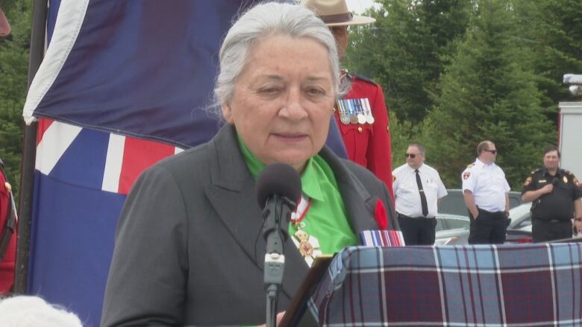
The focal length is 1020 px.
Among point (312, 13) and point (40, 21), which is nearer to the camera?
point (312, 13)

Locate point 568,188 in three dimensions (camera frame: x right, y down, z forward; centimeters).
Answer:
(402, 37, 1471)

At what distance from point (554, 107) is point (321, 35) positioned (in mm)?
36114

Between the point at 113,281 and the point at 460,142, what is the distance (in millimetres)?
34193

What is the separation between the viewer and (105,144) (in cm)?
396

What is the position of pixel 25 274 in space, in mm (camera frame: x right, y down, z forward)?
(-1050, 440, 4023)

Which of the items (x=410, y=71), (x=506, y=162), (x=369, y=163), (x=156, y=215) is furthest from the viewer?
(x=410, y=71)

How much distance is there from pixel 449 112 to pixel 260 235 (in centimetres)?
3490

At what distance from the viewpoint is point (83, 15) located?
3.90 meters

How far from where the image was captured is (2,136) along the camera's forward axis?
22.7 m

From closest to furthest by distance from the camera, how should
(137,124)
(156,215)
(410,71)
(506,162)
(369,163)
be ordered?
(156,215) < (137,124) < (369,163) < (506,162) < (410,71)

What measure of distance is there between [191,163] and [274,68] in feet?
1.03

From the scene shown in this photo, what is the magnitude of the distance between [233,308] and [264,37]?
0.68m

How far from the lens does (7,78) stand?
24016mm

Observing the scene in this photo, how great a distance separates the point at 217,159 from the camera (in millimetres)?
2559

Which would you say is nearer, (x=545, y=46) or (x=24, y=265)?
(x=24, y=265)

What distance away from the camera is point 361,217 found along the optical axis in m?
2.67

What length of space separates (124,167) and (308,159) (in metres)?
1.40

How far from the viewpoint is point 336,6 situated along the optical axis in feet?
16.5

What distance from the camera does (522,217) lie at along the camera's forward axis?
1636 centimetres

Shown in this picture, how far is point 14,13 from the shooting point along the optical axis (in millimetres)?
25719

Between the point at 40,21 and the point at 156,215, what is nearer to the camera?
the point at 156,215

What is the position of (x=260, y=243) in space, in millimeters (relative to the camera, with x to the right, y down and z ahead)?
(-71, 190, 2402)
